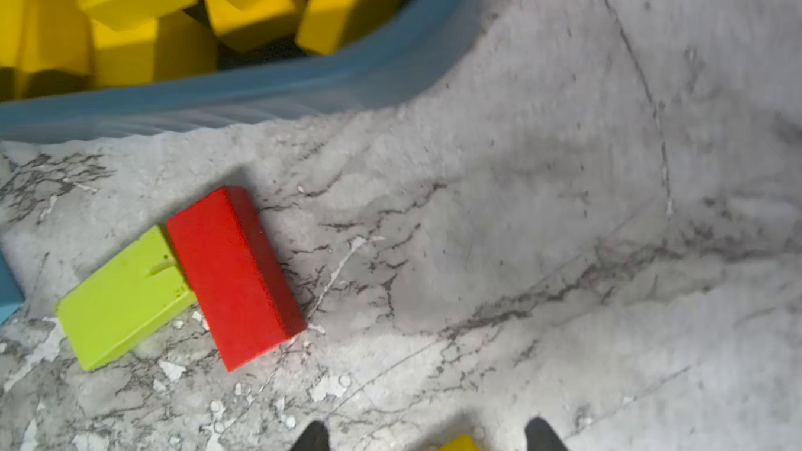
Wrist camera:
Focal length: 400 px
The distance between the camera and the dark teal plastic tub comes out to 3.7 inches.
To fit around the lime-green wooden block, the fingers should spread 1.3 inches.
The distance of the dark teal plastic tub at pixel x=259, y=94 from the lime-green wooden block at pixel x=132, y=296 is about 4.5 inches.
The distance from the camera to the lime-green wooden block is 6.2 inches.
